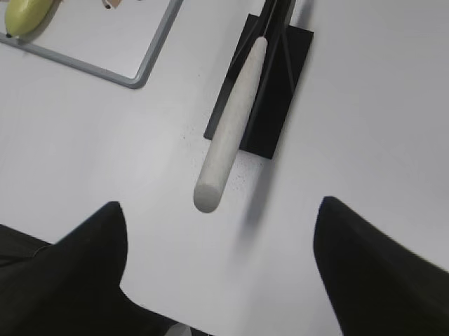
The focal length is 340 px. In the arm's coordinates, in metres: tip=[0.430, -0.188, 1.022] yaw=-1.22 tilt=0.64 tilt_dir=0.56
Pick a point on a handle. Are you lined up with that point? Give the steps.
Handle: pixel (220, 157)
Spot straight below the gripper: (254, 223)
Offset right in the picture ≈ -0.013 m
Offset up in the picture ≈ 0.042 m
Picture right, in the arm's axes = (cos(yaw), sin(yaw)) = (cos(-1.22), sin(-1.22)) = (0.344, -0.939)
Picture up, in the arm's axes = (-sin(yaw), cos(yaw)) = (0.939, 0.344)
Move = offset right × picture right + offset up × picture up = -0.013 × (0.344, -0.939) + 0.042 × (0.939, 0.344) = (0.035, 0.027) m
Target = tip + move = (0.430, -0.188) + (0.035, 0.027) = (0.465, -0.161) m
Distance to move = √(0.035² + 0.027²) = 0.044 m
Lined up (within 0.02 m)? 0.044 ≥ 0.02, so no
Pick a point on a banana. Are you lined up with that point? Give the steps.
Banana: pixel (24, 15)
Spot straight below the gripper: (254, 223)
Offset right in the picture ≈ -0.241 m
Offset up in the picture ≈ 0.226 m
Picture right, in the arm's axes = (cos(yaw), sin(yaw)) = (cos(-1.22), sin(-1.22)) = (0.344, -0.939)
Picture up, in the arm's axes = (-sin(yaw), cos(yaw)) = (0.939, 0.344)
Move = offset right × picture right + offset up × picture up = -0.241 × (0.344, -0.939) + 0.226 × (0.939, 0.344) = (0.129, 0.304) m
Target = tip + move = (0.430, -0.188) + (0.129, 0.304) = (0.559, 0.116) m
Distance to move = √(0.129² + 0.304²) = 0.330 m
Lined up (within 0.02 m)? 0.330 ≥ 0.02, so no
